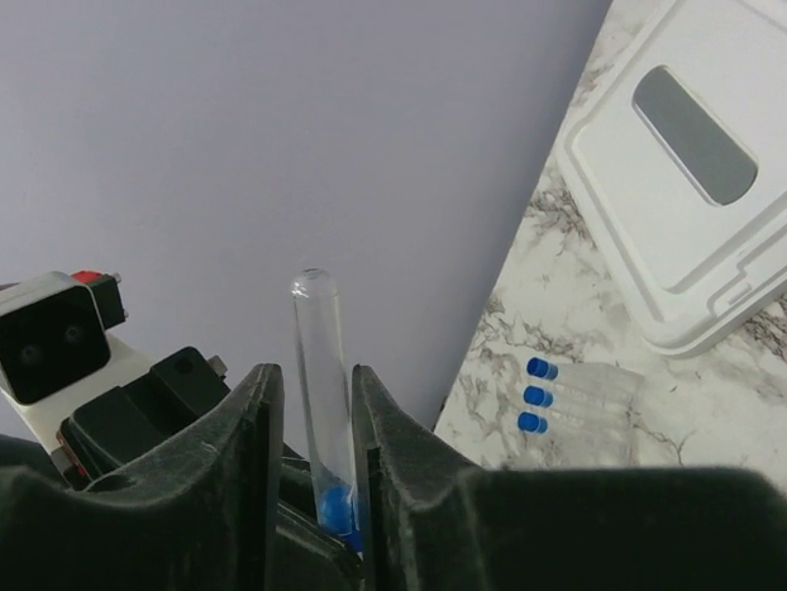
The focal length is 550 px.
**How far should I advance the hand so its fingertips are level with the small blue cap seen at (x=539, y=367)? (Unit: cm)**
12.4 cm.

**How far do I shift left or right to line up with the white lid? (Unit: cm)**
28.3 cm to the right.

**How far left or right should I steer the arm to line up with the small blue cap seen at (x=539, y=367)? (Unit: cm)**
14.3 cm to the right.

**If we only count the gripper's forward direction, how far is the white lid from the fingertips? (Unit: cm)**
27.6 cm.

